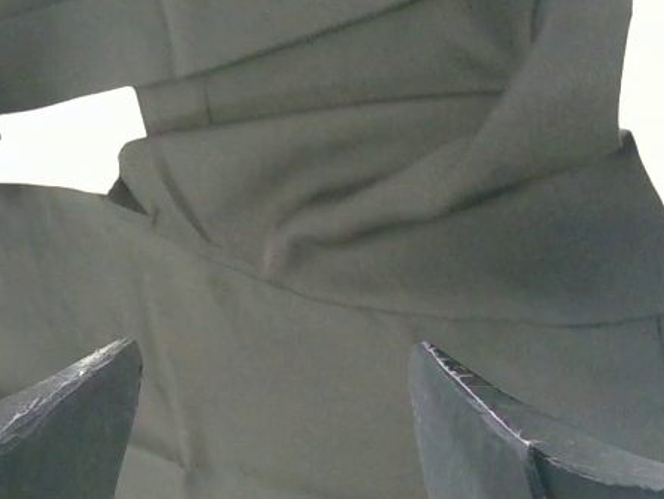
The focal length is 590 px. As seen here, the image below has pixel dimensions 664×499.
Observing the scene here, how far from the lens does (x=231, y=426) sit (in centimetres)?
30.2

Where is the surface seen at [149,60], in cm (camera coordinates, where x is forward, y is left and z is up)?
(27.2, 8.5, 8.8)

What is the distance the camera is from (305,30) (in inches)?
9.06

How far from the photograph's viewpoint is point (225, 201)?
0.263 m

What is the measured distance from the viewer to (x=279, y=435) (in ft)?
0.942

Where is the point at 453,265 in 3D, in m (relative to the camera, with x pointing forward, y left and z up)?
(0.223, -0.045, -0.006)

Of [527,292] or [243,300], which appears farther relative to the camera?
[243,300]

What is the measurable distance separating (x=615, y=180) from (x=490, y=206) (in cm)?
4.0

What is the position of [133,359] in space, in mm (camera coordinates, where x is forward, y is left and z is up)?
(143, 50, -28)

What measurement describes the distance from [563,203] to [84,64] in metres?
0.238

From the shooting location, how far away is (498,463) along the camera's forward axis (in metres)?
0.085

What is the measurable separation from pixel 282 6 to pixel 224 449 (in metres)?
0.221

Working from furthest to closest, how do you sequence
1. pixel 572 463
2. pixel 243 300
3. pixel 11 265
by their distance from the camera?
pixel 11 265, pixel 243 300, pixel 572 463

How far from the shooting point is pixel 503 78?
0.202m

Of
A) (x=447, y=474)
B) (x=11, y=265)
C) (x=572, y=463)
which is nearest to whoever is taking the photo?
(x=572, y=463)

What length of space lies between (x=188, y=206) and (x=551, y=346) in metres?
0.167

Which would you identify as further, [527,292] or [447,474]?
[527,292]

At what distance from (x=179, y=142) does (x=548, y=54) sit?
15.6 cm

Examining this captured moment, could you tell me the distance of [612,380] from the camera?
0.206 m

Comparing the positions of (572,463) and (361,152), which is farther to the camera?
(361,152)

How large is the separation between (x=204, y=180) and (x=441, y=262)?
11.2cm

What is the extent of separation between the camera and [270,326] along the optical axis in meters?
0.274

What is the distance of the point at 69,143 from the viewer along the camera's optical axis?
31.7 cm
